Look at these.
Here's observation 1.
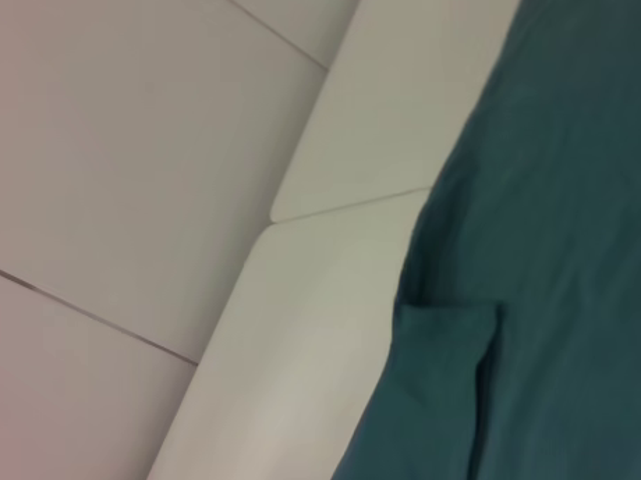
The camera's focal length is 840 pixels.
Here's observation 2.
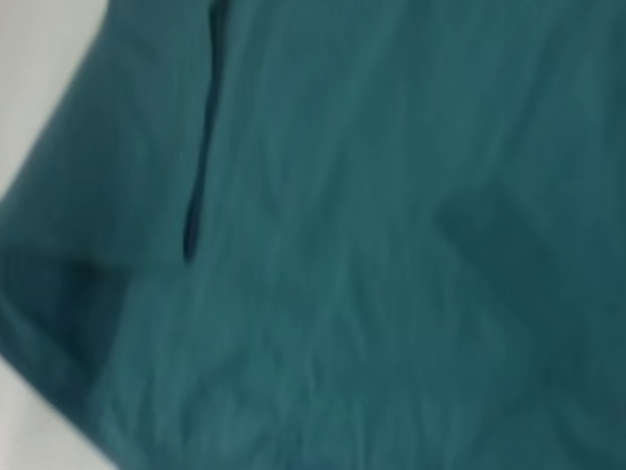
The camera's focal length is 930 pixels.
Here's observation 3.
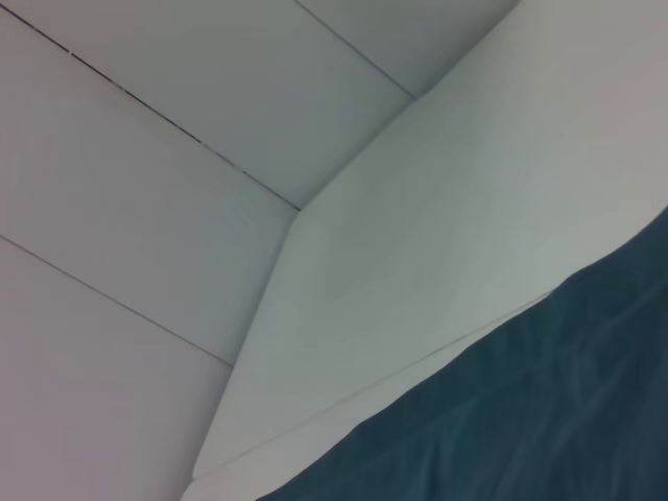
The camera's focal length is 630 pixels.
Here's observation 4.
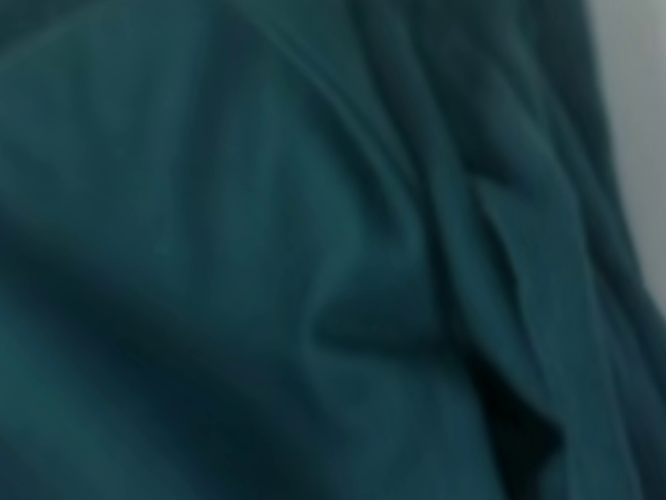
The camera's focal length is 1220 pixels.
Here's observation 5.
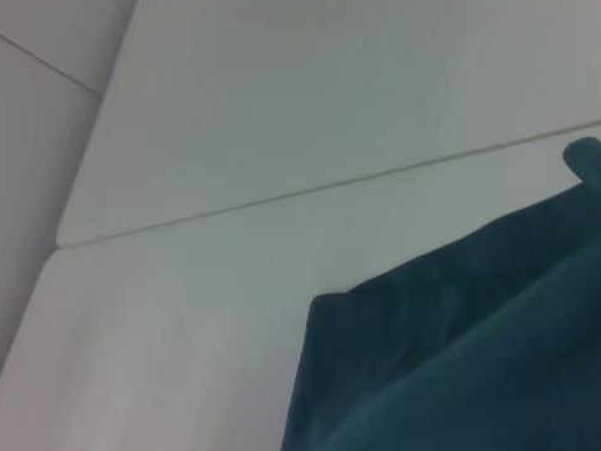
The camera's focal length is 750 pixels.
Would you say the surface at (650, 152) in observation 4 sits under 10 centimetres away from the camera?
no
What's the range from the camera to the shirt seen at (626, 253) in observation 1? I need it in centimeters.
46 centimetres
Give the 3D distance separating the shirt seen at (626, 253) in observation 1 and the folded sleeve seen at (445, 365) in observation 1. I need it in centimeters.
13 centimetres
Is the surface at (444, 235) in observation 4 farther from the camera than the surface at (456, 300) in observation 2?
no
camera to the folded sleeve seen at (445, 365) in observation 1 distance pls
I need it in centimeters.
53 centimetres
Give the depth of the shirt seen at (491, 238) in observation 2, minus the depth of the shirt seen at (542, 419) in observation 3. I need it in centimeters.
-6 centimetres
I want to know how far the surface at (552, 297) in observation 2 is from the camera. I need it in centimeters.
31 centimetres
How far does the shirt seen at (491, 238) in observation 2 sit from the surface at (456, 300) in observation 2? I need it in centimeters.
3 centimetres
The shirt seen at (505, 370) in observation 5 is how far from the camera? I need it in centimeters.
37 centimetres
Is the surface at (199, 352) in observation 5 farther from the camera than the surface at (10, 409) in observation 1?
no
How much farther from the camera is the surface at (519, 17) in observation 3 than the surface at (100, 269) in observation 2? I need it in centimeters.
34 centimetres
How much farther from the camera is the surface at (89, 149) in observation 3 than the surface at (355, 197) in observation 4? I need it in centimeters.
83 centimetres
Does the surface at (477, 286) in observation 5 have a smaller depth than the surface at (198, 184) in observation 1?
yes
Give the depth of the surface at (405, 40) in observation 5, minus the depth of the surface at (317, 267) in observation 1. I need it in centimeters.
-21 centimetres
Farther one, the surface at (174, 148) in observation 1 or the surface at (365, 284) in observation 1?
the surface at (174, 148) in observation 1
